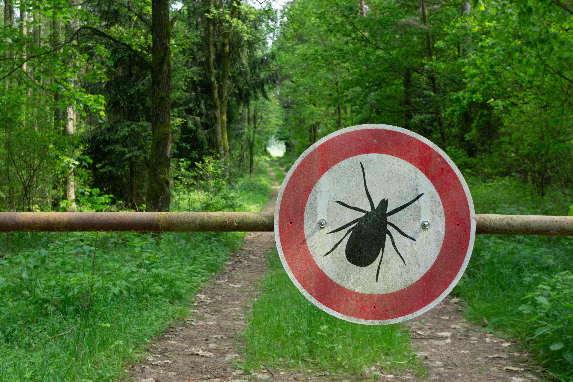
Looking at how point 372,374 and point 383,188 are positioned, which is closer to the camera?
point 383,188

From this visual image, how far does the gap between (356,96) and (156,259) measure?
14.2 meters

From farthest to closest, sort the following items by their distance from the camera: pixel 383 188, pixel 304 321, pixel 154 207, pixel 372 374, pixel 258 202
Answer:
1. pixel 258 202
2. pixel 154 207
3. pixel 304 321
4. pixel 372 374
5. pixel 383 188

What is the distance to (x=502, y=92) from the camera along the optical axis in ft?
41.0

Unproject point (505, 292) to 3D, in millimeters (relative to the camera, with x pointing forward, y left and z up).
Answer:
(6340, -3076, -1421)

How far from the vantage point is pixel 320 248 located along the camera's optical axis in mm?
1573

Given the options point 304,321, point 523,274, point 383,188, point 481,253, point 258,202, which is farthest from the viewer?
point 258,202

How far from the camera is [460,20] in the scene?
48.5 feet

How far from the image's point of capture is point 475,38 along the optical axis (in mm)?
14484

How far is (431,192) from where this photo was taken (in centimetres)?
156

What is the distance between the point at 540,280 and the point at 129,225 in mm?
5947

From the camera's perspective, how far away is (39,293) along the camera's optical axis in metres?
5.12

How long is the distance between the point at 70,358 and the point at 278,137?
2263 inches

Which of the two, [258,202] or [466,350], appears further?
[258,202]

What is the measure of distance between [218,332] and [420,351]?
7.76 feet

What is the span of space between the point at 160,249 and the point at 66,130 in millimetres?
8373

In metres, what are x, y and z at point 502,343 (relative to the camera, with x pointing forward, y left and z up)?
(5.25, -2.52, -1.78)

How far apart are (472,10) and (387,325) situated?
995cm

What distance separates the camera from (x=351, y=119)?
2973 centimetres

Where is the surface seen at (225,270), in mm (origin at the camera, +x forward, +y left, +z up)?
(9141, 1243, -1608)

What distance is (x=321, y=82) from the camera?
2823cm

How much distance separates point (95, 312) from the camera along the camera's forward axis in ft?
16.0

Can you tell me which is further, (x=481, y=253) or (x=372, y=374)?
(x=481, y=253)
